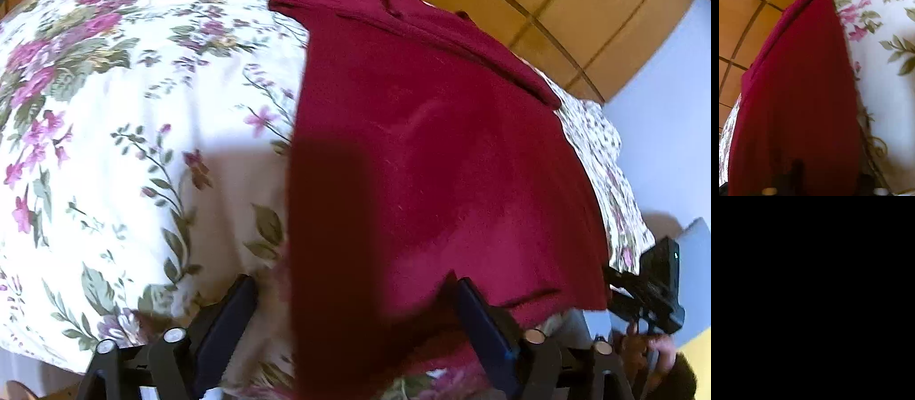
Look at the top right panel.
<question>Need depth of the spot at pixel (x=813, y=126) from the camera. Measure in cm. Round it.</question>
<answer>12</answer>
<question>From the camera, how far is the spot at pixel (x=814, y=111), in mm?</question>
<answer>127</answer>
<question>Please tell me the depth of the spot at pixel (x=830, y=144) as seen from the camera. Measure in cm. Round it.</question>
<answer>11</answer>
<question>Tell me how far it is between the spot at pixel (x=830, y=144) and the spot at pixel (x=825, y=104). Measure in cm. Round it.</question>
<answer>3</answer>
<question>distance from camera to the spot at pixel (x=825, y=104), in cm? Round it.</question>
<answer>12</answer>
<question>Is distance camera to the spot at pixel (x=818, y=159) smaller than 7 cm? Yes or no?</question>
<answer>No</answer>
